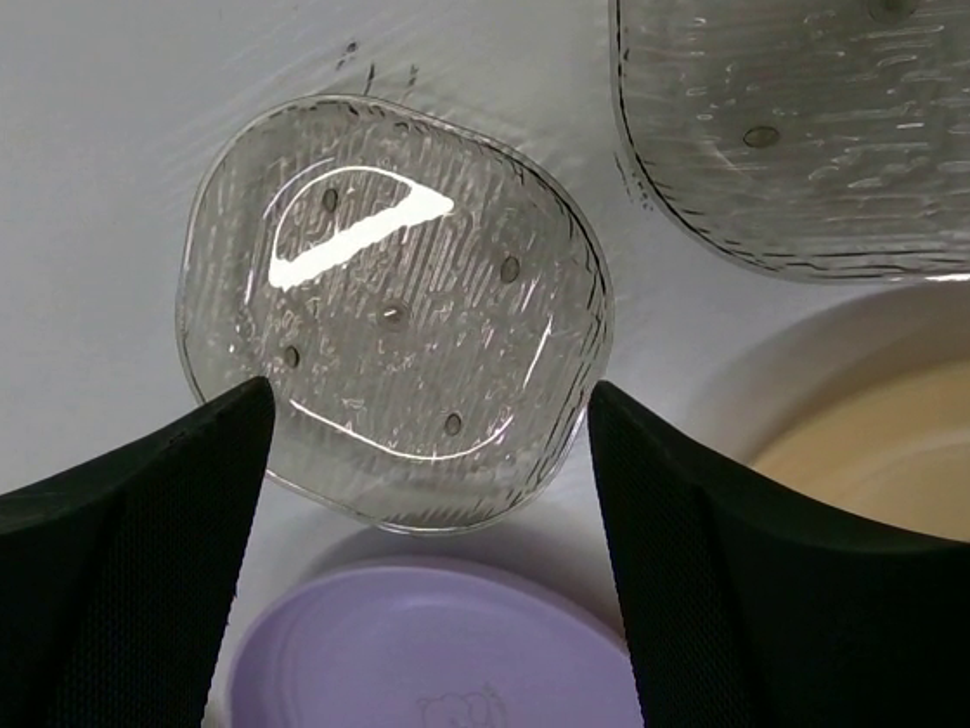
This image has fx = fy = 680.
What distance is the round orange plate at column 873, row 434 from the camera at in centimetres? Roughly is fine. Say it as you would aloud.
Twenty centimetres

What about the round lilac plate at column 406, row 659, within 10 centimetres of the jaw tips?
No

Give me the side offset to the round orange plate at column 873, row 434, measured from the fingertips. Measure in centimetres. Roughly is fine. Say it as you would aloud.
Right thirteen centimetres

